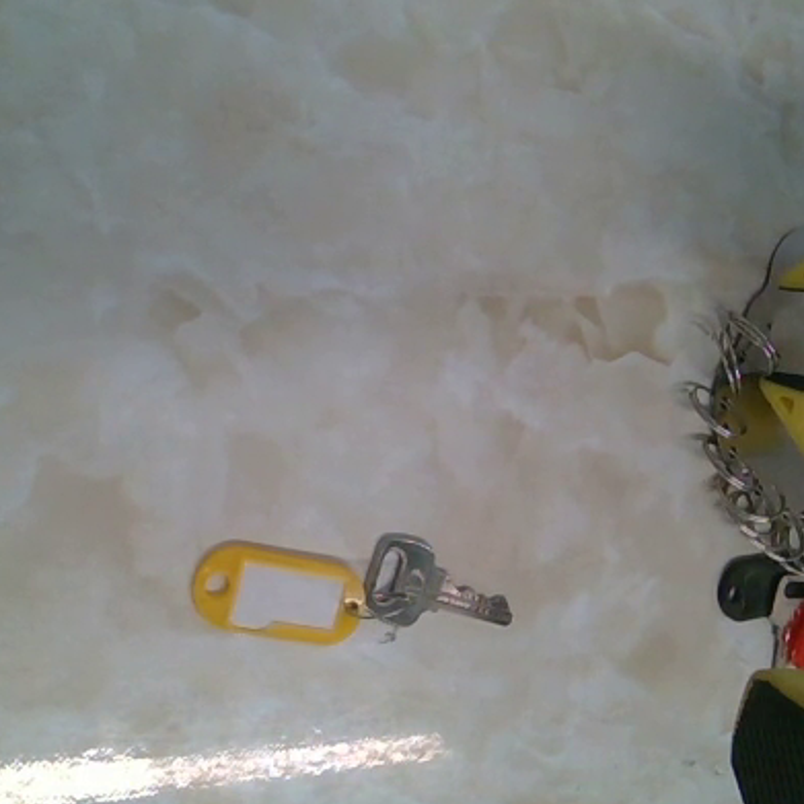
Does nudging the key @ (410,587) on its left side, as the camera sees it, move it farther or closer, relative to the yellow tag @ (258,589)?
Farther
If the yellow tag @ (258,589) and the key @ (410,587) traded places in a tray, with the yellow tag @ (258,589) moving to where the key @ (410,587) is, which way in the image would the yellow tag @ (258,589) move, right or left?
Right
